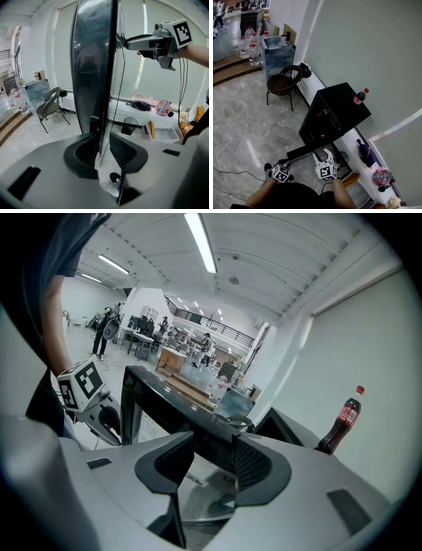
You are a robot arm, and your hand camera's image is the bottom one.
Looking through the camera, the spot at (232, 417) is about 1.35 metres away.
Of the spot at (206, 398) and the spot at (186, 348), the camera is closer to the spot at (206, 398).
Looking through the camera, the spot at (286, 400) is about 1.05 metres away.
Seen from the camera, the spot at (210, 391) lies at a depth of 2.30 metres.
The depth of the spot at (274, 383) is 1.33 metres.
Looking through the camera, the spot at (157, 371) is about 2.48 metres away.
